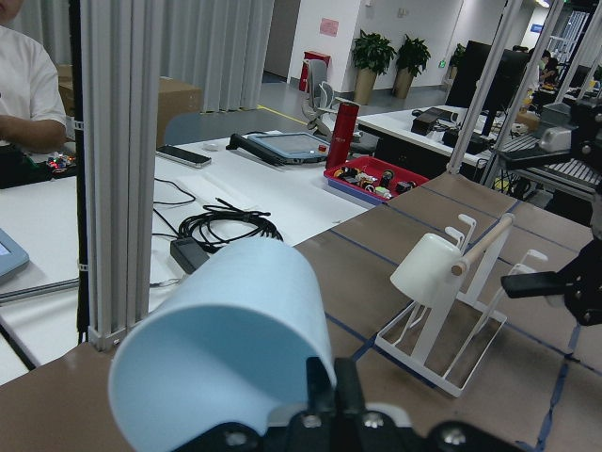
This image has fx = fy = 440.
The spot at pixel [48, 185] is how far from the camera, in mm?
1000 mm, roughly.
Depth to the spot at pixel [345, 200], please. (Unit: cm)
Looks like 126.4 cm.
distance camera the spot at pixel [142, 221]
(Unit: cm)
47.4 cm.
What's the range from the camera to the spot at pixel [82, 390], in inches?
18.4 in from the camera.
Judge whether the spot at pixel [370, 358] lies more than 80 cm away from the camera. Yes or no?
No.
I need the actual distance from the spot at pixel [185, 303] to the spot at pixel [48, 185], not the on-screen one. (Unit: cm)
102.8 cm or so.
